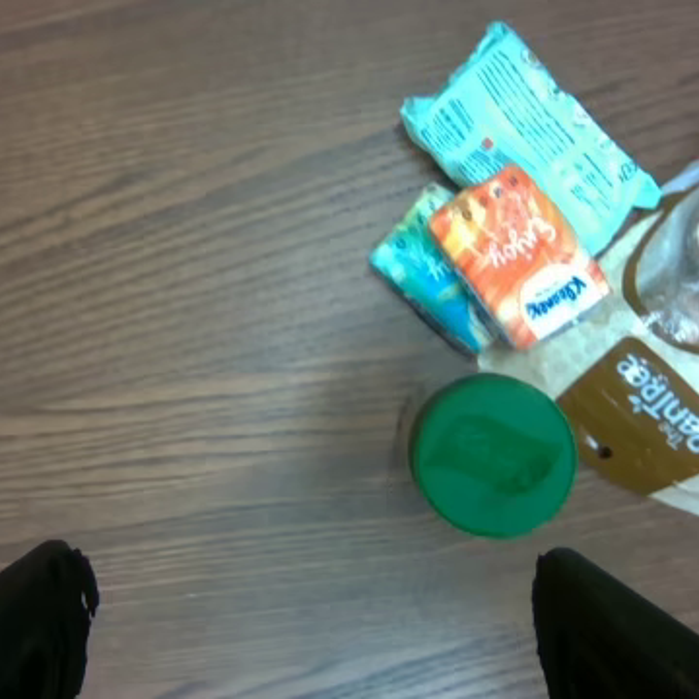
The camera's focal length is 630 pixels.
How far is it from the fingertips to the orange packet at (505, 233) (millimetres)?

roughly 223 millimetres

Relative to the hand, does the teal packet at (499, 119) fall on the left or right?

right

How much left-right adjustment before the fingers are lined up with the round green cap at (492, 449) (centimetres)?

6.7 centimetres right

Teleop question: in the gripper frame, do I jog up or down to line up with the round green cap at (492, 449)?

down

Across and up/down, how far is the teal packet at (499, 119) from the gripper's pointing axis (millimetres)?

84 millimetres right, 45 millimetres up

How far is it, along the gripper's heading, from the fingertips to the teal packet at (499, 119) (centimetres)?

roughly 25.5 centimetres

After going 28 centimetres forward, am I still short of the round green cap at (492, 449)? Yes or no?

no

